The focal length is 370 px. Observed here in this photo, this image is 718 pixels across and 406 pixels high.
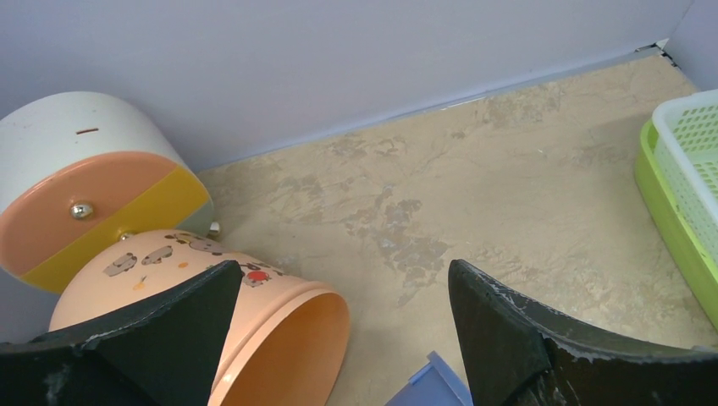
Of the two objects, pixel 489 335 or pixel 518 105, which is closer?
pixel 489 335

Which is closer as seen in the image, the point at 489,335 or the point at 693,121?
the point at 489,335

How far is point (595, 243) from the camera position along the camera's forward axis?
0.513m

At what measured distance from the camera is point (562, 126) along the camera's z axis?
61.8 centimetres

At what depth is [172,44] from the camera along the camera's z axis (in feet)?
1.652

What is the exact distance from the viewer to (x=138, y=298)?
337mm

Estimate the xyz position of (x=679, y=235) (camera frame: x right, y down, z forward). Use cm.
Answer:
(39.5, 3.6, 45.1)

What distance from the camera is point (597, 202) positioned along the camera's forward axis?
54.2 centimetres

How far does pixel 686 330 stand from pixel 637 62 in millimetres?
483

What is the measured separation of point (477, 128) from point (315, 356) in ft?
1.508

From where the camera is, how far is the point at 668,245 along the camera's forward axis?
19.04 inches

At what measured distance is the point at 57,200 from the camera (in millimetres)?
396

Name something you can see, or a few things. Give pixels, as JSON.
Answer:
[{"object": "container", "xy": [432, 385]}, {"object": "peach bucket", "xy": [279, 338]}]

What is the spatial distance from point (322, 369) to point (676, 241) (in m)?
0.485

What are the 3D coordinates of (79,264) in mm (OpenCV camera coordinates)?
(-360, 73, 456)

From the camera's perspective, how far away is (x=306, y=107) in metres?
0.641

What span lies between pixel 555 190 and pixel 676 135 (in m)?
0.175

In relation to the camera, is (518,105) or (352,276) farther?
(518,105)
